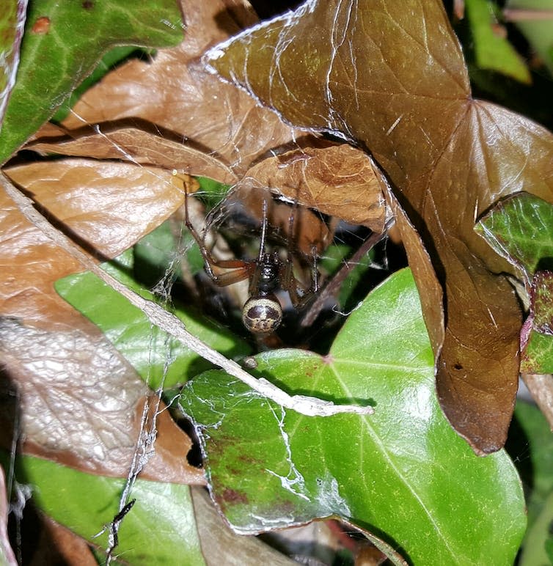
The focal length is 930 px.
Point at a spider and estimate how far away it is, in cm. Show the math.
Pixel: (259, 278)
Endpoints: (185, 218), (299, 309)
Apparent size = √((299 − 185)² + (309 − 218)²) = 146 px
Actual size ≈ 2.2 cm
Depth = focal length × actual size / apparent size = 930 × 2.2 / 146 = 14.0 cm
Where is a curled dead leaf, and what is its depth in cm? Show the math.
Pixel: (325, 182)
Endpoints: (254, 164), (383, 201)
Apparent size = √((383 − 254)² + (201 − 164)²) = 134 px
Actual size ≈ 1.7 cm
Depth = focal length × actual size / apparent size = 930 × 1.7 / 134 = 11.8 cm
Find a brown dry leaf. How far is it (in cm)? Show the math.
Pixel: (136, 150)
Endpoints: (28, 144), (232, 171)
Apparent size = √((232 − 28)² + (171 − 144)²) = 206 px
Actual size ≈ 2.7 cm
Depth = focal length × actual size / apparent size = 930 × 2.7 / 206 = 12.2 cm
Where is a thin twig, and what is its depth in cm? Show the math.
Pixel: (340, 278)
Endpoints: (301, 325), (386, 225)
Apparent size = √((386 − 301)² + (325 − 225)²) = 131 px
Actual size ≈ 1.9 cm
Depth = focal length × actual size / apparent size = 930 × 1.9 / 131 = 13.5 cm
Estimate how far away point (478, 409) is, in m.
0.11
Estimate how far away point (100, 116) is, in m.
0.12
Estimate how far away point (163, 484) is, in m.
0.13
